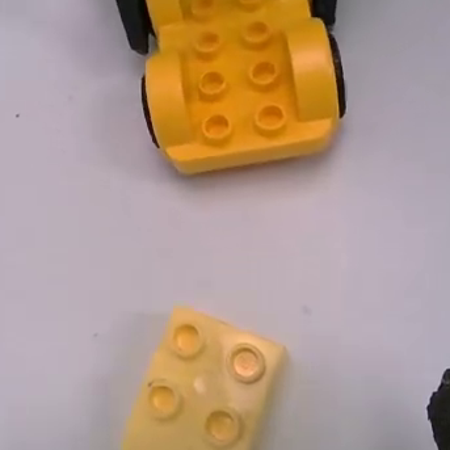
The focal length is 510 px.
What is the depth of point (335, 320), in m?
0.149
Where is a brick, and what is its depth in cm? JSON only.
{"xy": [204, 413], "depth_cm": 12.8}
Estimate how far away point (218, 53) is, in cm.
16.6
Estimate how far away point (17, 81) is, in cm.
21.2
